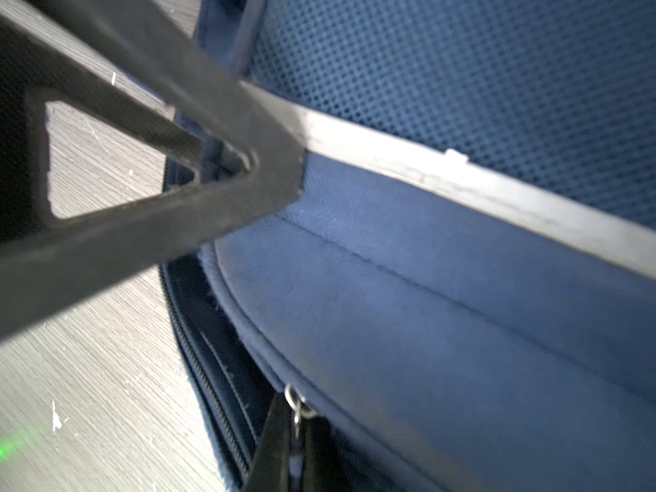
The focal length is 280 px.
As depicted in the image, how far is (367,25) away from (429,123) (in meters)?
0.03

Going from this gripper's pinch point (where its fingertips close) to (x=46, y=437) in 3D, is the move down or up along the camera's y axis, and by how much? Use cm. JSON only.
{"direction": "down", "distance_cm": 8.8}

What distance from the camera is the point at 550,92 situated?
60 mm

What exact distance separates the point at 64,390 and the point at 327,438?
24.1 centimetres

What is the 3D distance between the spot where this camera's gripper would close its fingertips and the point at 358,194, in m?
0.07

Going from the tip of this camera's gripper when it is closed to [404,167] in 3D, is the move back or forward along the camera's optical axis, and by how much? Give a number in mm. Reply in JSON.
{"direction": "back", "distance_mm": 29}

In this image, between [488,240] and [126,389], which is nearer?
[488,240]

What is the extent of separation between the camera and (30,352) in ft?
0.66

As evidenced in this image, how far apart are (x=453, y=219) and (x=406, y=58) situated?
1.39 inches

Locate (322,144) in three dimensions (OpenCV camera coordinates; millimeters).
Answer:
(-2, -24, 69)

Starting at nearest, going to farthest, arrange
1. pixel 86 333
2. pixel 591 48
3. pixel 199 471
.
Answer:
pixel 591 48, pixel 199 471, pixel 86 333

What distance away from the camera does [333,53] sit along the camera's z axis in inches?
2.63

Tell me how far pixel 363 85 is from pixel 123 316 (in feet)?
0.68

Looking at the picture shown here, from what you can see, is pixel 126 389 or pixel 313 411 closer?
pixel 313 411

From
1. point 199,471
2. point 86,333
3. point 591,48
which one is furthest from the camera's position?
point 86,333

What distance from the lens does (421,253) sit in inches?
2.60

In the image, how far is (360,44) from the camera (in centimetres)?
6.6

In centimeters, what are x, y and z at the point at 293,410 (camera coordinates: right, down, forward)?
(-1.0, 4.1, 7.3)

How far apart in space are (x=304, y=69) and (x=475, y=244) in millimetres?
56

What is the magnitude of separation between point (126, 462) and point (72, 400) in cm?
6.2

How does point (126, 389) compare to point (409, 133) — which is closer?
point (409, 133)

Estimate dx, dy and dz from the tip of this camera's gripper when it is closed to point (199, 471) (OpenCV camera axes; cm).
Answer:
(-7.4, 8.2, 7.2)

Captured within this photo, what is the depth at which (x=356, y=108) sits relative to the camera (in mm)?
67

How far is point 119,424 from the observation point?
0.18 m

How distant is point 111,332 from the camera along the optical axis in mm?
184

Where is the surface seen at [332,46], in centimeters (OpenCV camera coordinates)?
(0.1, -4.5, 6.7)

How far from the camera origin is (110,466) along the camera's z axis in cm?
18.1
